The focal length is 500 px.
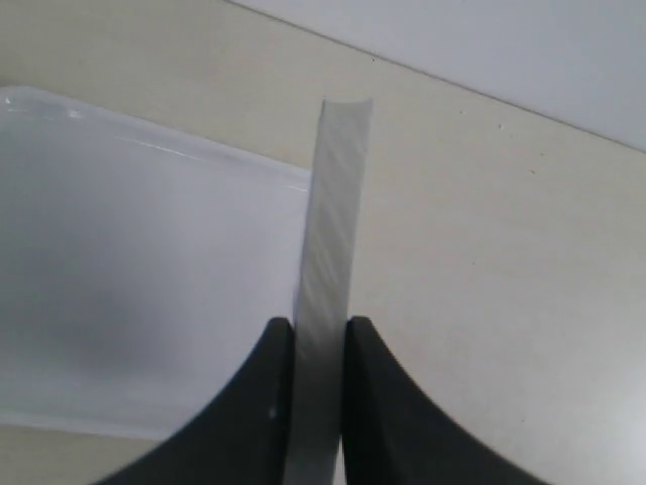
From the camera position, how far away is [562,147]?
49.5 centimetres

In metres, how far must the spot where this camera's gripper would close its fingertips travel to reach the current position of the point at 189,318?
0.238

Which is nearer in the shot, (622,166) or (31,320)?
(31,320)

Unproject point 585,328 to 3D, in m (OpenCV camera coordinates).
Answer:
(0.247, 0.100, 0.469)

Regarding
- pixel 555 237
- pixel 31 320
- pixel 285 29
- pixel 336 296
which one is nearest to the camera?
pixel 336 296

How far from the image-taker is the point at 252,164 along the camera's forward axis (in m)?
0.371

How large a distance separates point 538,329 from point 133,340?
0.340 metres

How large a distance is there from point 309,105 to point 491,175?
0.595ft

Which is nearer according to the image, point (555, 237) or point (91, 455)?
point (91, 455)

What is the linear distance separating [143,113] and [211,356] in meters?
0.175

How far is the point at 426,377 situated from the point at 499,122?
243 mm

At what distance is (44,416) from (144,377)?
0.059m

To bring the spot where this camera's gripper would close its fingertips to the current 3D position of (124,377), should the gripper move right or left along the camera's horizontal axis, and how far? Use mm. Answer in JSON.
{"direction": "left", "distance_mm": 124}

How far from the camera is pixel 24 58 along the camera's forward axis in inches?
12.99

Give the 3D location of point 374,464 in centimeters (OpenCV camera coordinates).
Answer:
(0.8, 3.5, 7.2)

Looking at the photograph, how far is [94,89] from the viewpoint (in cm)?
34.2

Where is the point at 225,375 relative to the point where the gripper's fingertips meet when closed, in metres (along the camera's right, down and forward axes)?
(-0.065, 0.073, 0.222)

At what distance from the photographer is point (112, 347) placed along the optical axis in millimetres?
318

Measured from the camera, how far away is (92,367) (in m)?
0.312

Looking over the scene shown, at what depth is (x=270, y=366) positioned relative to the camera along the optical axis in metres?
0.091

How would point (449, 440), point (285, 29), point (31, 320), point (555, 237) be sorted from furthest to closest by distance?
point (555, 237) → point (285, 29) → point (31, 320) → point (449, 440)

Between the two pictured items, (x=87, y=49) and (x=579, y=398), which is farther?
(x=579, y=398)

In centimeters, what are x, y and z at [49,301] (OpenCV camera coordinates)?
(-16.8, 4.9, 31.0)

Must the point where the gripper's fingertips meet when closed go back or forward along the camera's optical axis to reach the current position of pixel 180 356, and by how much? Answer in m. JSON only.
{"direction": "forward", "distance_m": 0.213}

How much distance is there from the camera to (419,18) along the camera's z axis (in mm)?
380

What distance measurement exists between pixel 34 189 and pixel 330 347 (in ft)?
0.931

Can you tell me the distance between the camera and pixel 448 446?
0.068m
